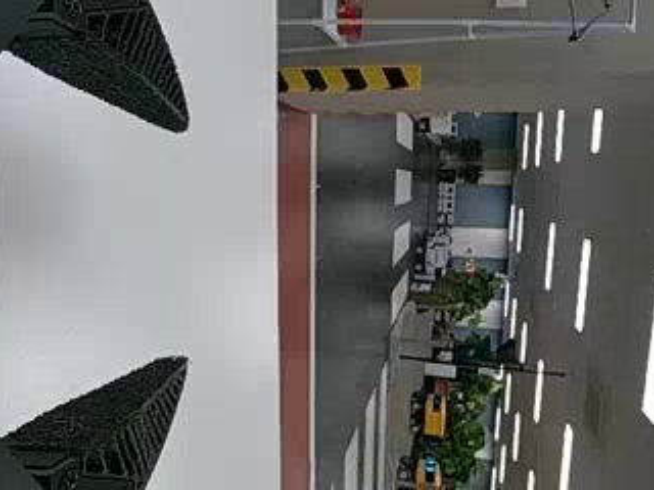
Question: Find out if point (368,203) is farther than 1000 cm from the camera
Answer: no

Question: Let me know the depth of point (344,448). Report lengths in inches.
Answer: ~172.0 in

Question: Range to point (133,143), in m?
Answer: ~0.300 m

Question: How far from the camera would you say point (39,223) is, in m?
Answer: ~0.243 m

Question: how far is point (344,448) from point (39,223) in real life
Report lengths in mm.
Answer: ~4606 mm

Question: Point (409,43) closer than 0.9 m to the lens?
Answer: no

